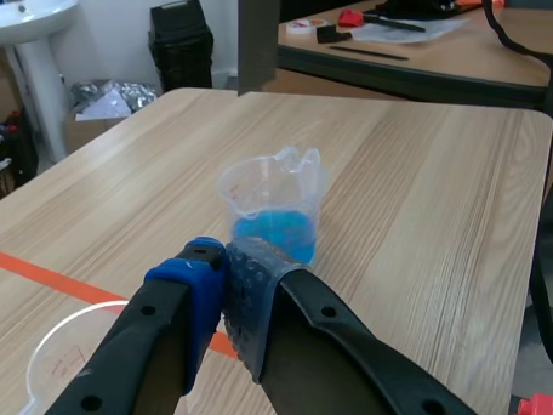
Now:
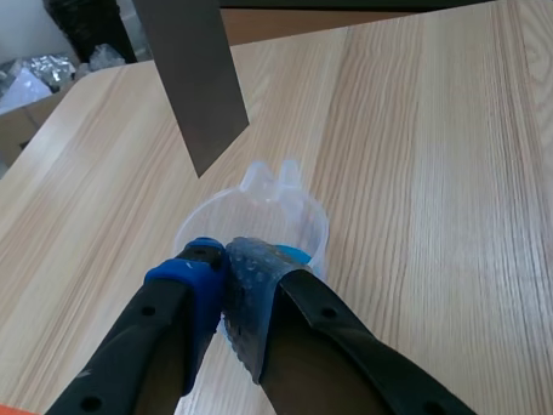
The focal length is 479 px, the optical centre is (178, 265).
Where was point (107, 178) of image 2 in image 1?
[175, 158]
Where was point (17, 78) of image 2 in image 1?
[106, 95]
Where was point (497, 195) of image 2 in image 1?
[458, 222]
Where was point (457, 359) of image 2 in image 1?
[393, 304]
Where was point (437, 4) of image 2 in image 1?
[467, 103]
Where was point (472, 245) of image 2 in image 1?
[429, 246]
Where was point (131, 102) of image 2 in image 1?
[208, 114]
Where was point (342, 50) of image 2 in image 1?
[383, 114]
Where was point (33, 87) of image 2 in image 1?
[117, 106]
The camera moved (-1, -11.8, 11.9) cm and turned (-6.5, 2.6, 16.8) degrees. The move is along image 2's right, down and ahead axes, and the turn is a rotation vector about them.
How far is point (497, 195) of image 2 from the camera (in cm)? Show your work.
Same point in image 1: (458, 222)
Lens distortion: small
Corrected for the turn = (458, 222) rotated by (6.5, -2.6, -16.8) degrees = (405, 92)
Shift in y = 92 - 195 = -103 px
Pixels from centre = 92 - 265 = -173 px
Depth = (focal length * move down - pixels from centre * move ahead) / shift = (479 * (-11.8) - (-173) * 11.9) / (-103) = (-5652.2 - (-2058.7)) / (-103) = -3593.5 / (-103) = 34.9 cm
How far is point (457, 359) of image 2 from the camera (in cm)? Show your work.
Same point in image 1: (393, 304)
Lens distortion: small
Corrected for the turn = (393, 304) rotated by (6.5, -2.6, -16.8) degrees = (363, 190)
Shift in y = 190 - 359 = -169 px
Pixels from centre = 190 - 265 = -75 px
Depth = (focal length * move down - pixels from centre * move ahead) / shift = (479 * (-11.8) - (-75) * 11.9) / (-169) = (-5652.2 - (-892.5)) / (-169) = -4759.7 / (-169) = 28.2 cm
